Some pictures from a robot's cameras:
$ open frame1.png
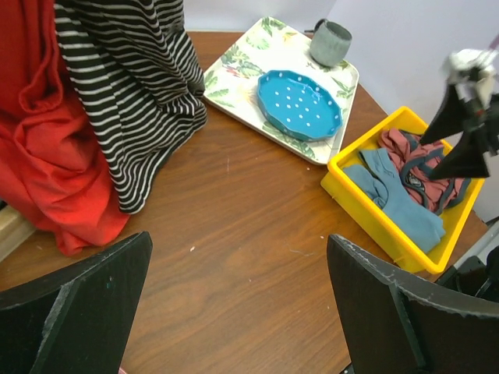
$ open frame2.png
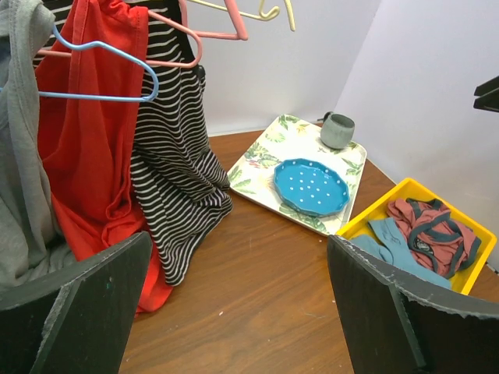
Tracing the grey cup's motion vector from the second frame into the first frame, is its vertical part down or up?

Up.

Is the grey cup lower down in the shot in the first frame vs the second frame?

No.

